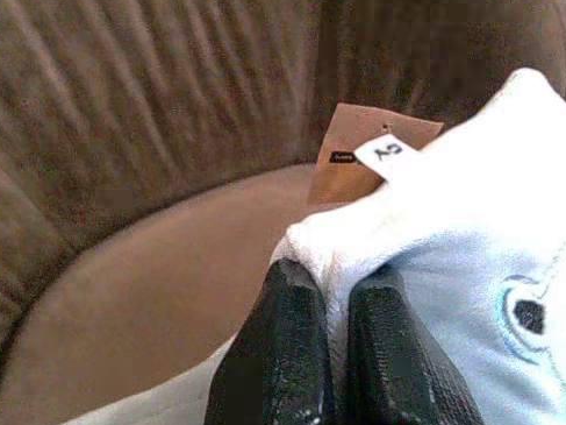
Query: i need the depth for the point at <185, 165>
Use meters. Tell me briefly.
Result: Depth: 0.557 m.
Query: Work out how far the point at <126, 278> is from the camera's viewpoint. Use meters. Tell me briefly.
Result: Its depth is about 0.501 m.
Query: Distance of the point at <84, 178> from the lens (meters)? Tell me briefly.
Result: That's 0.497 m.
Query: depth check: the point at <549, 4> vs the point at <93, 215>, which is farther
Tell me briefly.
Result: The point at <93, 215> is further.
